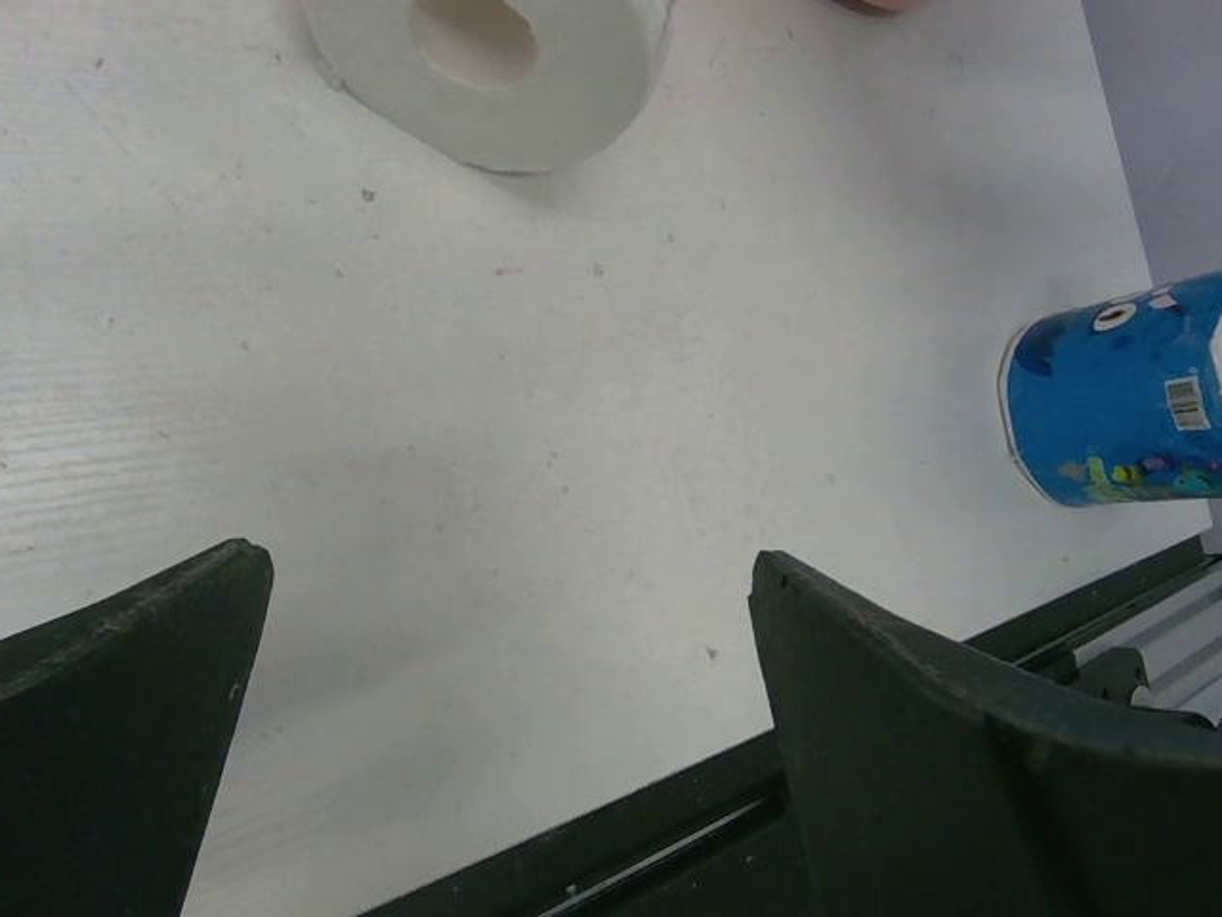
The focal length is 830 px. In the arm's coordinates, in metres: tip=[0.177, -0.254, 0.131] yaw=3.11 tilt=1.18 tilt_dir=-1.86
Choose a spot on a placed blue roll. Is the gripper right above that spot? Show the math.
Placed blue roll: pixel (1159, 400)
Where the gripper would land: (310, 595)
Gap right in the image ≈ 0.367 m
Gap up in the image ≈ 0.103 m
Image right, in the arm's axes = (cos(yaw), sin(yaw)) = (cos(3.11), sin(3.11)) = (-1.000, 0.032)
Image up, in the arm's axes = (-sin(yaw), cos(yaw)) = (-0.032, -1.000)
Move = gap right · image right + gap up · image up = 0.367 · (-1.000, 0.032) + 0.103 · (-0.032, -1.000) = (-0.370, -0.091) m
New position = tip + move = (0.177, -0.254) + (-0.370, -0.091) = (-0.193, -0.345) m
Distance to move = √((-0.370)² + (-0.091)²) = 0.381 m
Lined up (within 0.02 m)? 0.381 ≥ 0.02, so no
